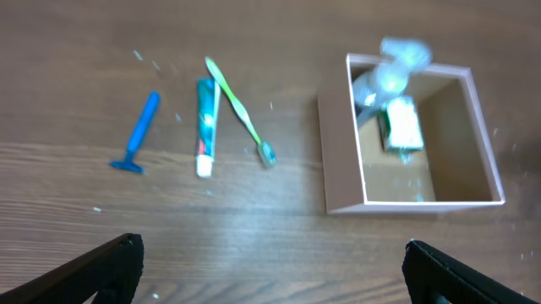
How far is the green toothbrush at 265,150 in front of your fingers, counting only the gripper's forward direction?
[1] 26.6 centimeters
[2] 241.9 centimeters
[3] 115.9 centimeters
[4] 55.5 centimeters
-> [1] 26.6 centimeters
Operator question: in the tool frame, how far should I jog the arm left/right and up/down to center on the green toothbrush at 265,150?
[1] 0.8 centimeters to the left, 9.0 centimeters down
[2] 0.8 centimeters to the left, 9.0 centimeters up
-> [1] 0.8 centimeters to the left, 9.0 centimeters down
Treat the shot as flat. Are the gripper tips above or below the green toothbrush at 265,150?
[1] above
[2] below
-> [2] below
